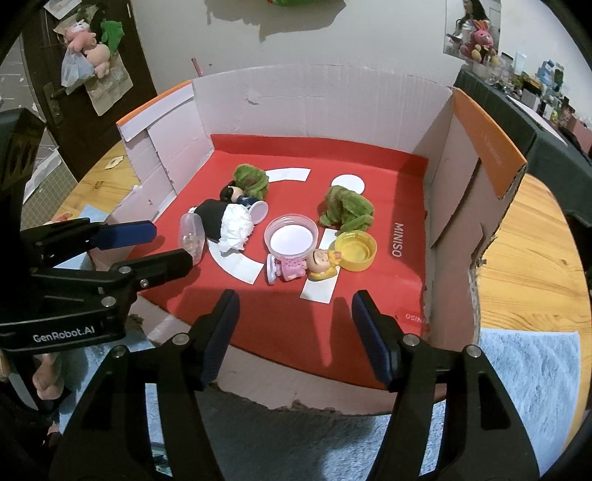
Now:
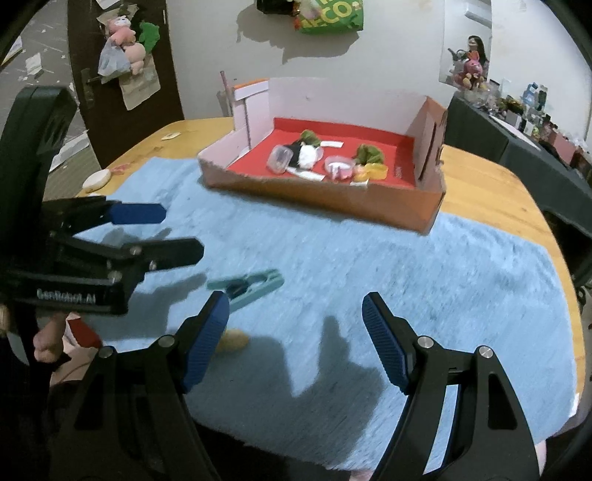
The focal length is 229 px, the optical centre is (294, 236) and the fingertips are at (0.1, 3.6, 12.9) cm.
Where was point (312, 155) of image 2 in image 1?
[241, 228]
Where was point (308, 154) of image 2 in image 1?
[233, 227]
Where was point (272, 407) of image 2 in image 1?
out of view
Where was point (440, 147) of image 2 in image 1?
[489, 236]
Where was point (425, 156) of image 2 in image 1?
[449, 212]
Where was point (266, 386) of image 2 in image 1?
out of view
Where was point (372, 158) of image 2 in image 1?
[350, 222]
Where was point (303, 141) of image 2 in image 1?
[237, 186]
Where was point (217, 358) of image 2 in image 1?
out of view
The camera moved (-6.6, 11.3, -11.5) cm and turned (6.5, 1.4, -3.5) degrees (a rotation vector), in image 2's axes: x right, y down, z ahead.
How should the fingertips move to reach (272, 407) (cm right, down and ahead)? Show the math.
Match in image 1: out of view, so can't triangulate
Depth ≈ 11.3 cm
Right of the camera ≈ -1.4 cm
Down from the camera ≈ 10.6 cm
From the fingertips = (right, down, depth) - fingertips = (-1.4, 10.6, 11.3) - (0.1, 3.6, 12.9) = (-1.5, 7.0, -1.6) cm
If I closed now, would that point be between the fingertips? no
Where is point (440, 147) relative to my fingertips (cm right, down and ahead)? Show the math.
Match in image 1: (489, 236)
Lens distortion: too large to triangulate
Depth ≈ 19.8 cm
Right of the camera ≈ 16.0 cm
Down from the camera ≈ -9.7 cm
From the fingertips = (right, down, depth) - fingertips = (16.0, -9.7, 19.8) - (0.1, 3.6, 12.9) = (15.9, -13.3, 6.9) cm
If I closed now, would that point be between the fingertips? no
